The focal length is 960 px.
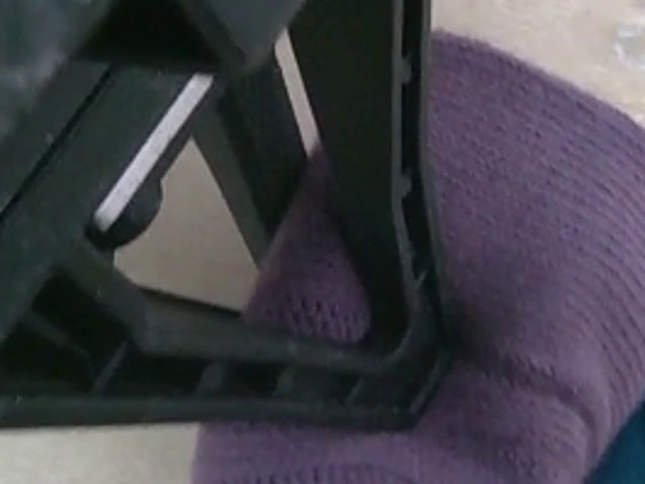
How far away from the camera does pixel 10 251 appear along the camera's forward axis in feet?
0.196

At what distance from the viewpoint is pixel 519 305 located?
0.421 ft

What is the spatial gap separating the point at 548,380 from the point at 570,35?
0.092 meters

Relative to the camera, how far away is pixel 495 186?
13.1 cm

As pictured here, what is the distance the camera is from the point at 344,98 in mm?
97

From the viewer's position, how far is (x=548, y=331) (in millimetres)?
127

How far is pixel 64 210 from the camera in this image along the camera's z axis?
0.062 meters

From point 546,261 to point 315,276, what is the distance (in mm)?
35

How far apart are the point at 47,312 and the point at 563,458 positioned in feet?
0.259

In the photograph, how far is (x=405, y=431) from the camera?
4.88 inches

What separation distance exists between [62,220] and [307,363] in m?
0.044

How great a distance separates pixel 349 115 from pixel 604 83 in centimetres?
10.8

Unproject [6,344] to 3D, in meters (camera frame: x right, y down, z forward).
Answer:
(-0.022, 0.007, 0.066)

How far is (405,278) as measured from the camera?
0.113 m

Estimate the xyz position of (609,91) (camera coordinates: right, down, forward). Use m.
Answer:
(0.057, -0.030, 0.189)

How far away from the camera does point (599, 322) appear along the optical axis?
13.0cm

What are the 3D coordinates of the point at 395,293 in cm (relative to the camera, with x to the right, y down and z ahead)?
(0.9, 0.6, 11.4)

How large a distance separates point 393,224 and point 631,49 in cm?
10.9
